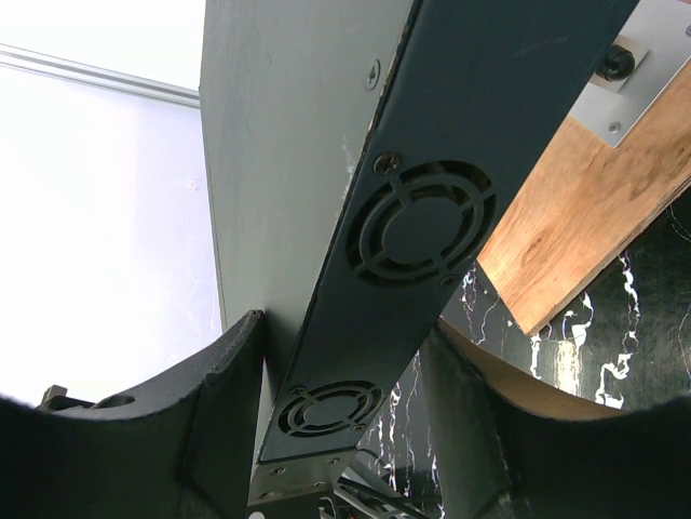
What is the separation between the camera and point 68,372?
81.0cm

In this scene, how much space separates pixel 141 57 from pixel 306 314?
3.100 ft

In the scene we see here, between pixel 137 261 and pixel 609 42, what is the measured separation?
0.94 m

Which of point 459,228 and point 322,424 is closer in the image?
point 459,228

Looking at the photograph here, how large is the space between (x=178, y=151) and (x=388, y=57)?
0.95 metres

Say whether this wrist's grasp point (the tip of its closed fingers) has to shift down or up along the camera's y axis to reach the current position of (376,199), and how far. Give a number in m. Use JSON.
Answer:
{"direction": "up", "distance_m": 0.032}

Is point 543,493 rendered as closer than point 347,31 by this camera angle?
Yes

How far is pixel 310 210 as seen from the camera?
0.342ft

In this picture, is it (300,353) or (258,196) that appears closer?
(300,353)

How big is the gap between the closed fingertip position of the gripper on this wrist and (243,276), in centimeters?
6.4

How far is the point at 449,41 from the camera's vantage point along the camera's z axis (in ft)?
0.22

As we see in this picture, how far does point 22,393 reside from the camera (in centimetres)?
77.4

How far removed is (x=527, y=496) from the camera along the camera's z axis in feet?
0.21

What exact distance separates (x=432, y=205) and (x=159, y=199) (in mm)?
917

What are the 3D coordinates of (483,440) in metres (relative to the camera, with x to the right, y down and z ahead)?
(0.025, 0.033, 0.078)

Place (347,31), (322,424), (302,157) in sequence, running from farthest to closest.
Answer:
(322,424), (302,157), (347,31)

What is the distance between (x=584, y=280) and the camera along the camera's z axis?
0.36 m

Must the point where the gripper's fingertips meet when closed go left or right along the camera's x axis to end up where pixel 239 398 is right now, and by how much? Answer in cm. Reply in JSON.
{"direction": "left", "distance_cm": 2.5}

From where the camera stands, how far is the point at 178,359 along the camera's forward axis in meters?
0.91

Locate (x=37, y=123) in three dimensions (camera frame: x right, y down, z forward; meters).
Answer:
(-0.600, -0.269, 0.802)

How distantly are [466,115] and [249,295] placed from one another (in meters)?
0.12

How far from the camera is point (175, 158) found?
911 mm

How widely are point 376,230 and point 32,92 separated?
991 mm

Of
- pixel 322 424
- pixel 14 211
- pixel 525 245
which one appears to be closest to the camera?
pixel 322 424

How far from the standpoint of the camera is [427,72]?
70 millimetres

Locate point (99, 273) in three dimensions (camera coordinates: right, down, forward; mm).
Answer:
(-501, 18, 842)

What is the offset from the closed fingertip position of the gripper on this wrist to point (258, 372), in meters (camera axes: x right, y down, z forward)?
(-0.025, 0.013, -0.024)
